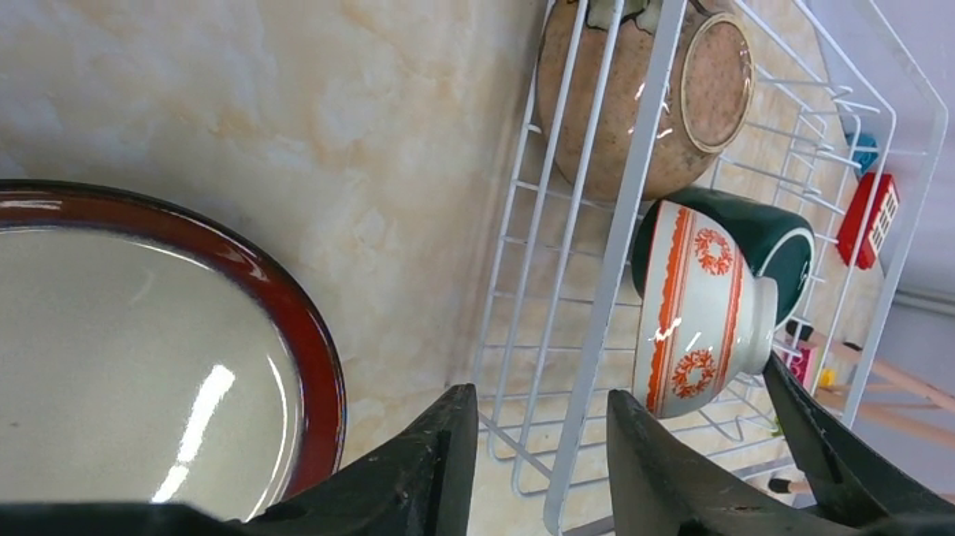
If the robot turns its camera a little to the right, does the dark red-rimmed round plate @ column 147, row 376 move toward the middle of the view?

no

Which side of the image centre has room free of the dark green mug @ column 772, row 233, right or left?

left

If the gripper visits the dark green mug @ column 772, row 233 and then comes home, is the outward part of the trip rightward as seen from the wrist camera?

yes

